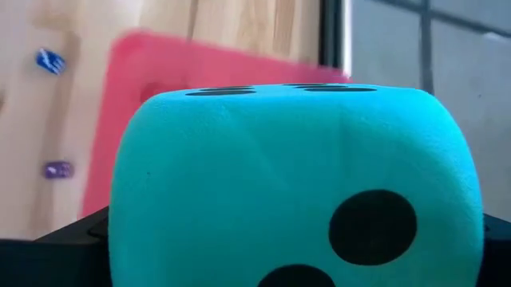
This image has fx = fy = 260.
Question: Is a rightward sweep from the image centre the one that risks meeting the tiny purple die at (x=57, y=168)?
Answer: No.

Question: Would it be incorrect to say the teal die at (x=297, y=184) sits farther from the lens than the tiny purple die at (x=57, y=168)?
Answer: Yes.

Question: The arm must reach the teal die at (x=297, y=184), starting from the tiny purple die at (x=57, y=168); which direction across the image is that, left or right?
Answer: Right.

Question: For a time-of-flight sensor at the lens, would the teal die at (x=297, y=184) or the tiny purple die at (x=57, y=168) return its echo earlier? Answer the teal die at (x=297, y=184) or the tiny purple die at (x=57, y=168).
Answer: The teal die.

